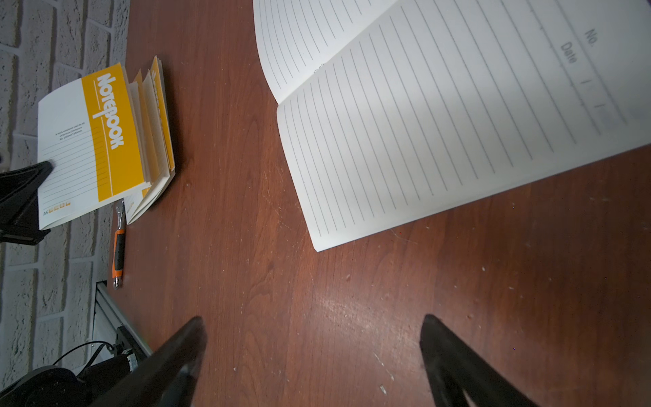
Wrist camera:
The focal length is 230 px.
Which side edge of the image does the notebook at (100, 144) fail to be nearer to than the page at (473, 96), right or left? Right.
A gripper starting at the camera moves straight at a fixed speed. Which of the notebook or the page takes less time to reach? The page.
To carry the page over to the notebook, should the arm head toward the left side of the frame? Yes.
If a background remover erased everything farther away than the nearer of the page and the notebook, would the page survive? Yes.
